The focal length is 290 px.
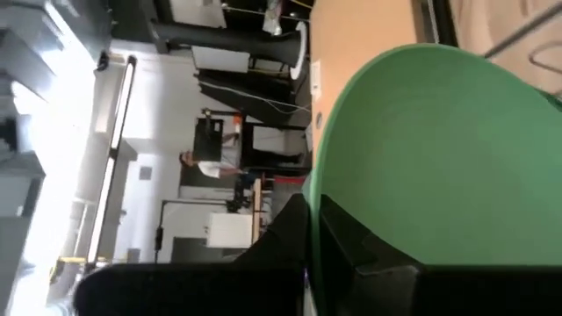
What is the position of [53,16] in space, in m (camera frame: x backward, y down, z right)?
(-2.614, -1.346, -2.143)

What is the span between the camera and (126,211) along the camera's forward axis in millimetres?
3618

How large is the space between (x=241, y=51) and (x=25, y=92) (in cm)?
195.3

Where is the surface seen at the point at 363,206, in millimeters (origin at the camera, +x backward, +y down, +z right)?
(-141, 23, 40)

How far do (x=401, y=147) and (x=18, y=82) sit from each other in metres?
3.191

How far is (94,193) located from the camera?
10.924ft

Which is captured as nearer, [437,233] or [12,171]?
[437,233]

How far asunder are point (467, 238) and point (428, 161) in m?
0.046

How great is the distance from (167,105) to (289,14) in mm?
2470

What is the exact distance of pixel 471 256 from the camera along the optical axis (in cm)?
14.9

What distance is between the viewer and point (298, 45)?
2017mm

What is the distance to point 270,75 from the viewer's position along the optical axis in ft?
14.569

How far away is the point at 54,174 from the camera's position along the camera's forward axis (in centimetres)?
284.2

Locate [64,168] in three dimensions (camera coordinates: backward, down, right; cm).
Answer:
(-297.6, 8.7, -231.9)

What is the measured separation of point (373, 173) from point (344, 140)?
1.03 inches

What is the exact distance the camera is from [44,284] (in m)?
2.720

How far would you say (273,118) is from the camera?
401.5 cm

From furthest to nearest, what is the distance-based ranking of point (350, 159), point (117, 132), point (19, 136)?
point (117, 132)
point (19, 136)
point (350, 159)

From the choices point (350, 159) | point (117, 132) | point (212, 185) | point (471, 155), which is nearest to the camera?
point (350, 159)

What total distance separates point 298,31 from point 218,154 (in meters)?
1.710

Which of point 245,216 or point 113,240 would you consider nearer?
point 245,216

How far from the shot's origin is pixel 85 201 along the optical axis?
10.648ft
